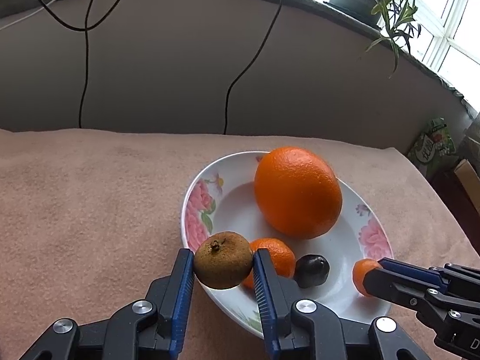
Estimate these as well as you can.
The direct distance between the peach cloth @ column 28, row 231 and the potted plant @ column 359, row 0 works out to 640 mm.
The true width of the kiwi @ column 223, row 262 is 25 mm.
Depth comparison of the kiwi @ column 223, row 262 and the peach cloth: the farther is the peach cloth.
